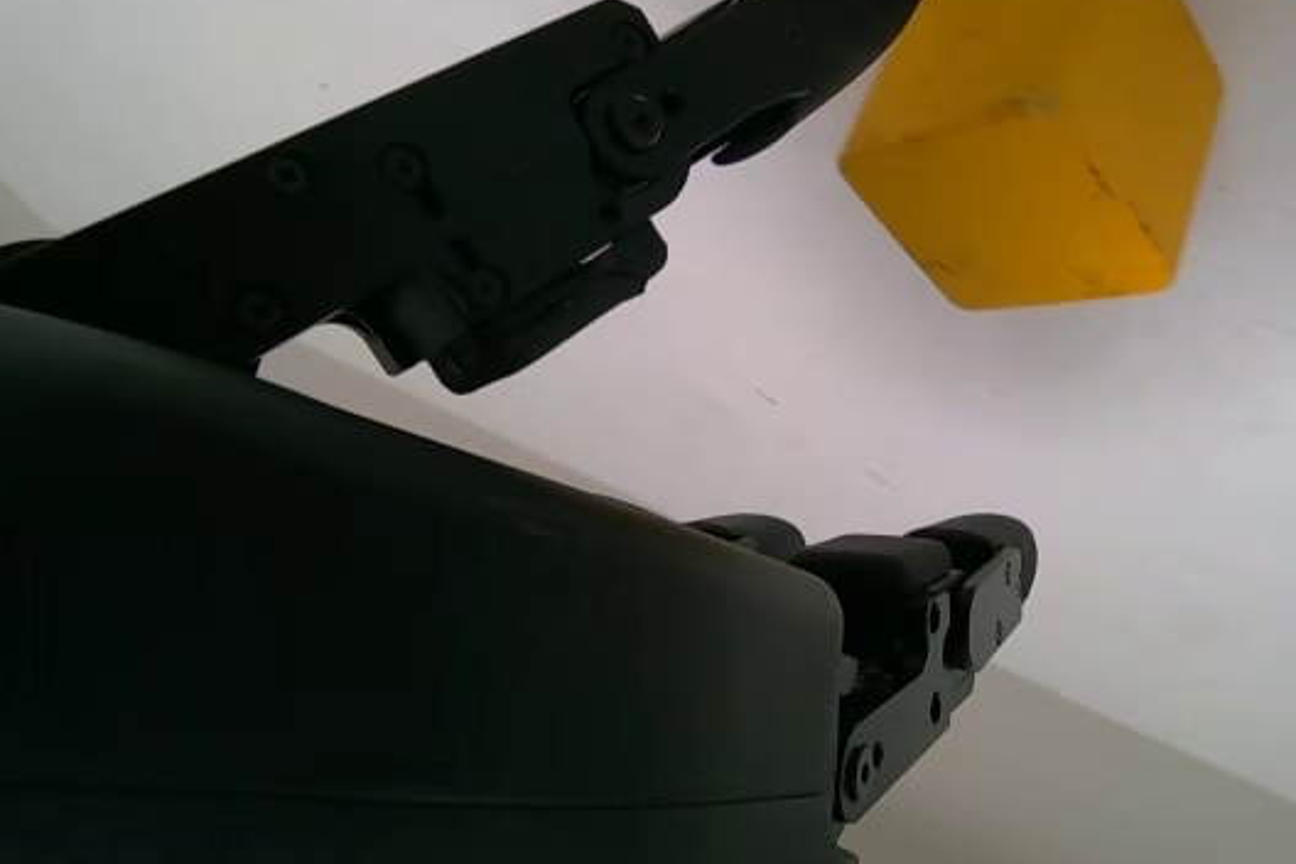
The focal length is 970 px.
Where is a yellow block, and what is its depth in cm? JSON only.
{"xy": [1027, 148], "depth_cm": 15.4}
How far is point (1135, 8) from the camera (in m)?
0.16
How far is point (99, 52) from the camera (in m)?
0.45
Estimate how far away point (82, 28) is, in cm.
43.4
